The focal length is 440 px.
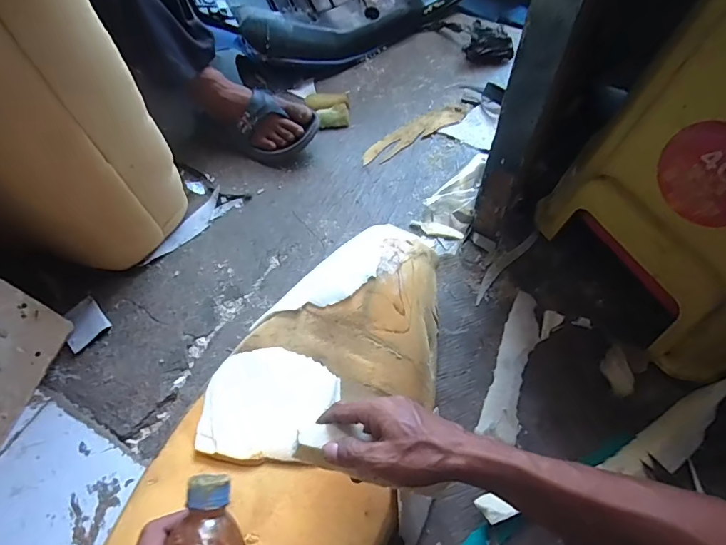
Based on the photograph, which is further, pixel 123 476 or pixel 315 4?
pixel 315 4

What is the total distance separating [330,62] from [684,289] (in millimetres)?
800

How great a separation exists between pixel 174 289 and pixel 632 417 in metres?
0.72

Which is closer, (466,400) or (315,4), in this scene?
(466,400)

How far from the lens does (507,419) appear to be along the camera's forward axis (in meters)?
0.61

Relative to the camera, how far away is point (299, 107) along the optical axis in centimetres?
82.2

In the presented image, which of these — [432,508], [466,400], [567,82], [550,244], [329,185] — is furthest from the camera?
[567,82]

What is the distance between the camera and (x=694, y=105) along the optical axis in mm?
476

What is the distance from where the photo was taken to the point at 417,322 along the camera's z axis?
0.61 m

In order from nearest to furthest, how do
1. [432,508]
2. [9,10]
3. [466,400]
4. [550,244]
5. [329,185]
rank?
[9,10], [432,508], [466,400], [550,244], [329,185]

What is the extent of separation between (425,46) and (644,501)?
38.54 inches

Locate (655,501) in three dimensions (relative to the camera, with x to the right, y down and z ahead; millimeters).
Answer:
(208, 163, 312)

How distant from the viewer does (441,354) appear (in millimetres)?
668

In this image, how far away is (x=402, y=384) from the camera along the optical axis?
56.3 centimetres

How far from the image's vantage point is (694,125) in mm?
484

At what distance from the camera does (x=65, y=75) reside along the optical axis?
49.6cm

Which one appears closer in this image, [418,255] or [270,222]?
[418,255]

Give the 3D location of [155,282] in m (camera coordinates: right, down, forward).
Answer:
(-0.351, 0.017, 0.739)

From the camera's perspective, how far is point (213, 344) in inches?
27.07

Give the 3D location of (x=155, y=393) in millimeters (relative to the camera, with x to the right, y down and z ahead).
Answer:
(-311, 181, 656)

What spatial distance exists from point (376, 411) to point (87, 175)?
0.51 meters

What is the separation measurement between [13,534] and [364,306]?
527 mm

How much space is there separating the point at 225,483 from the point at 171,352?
399 mm
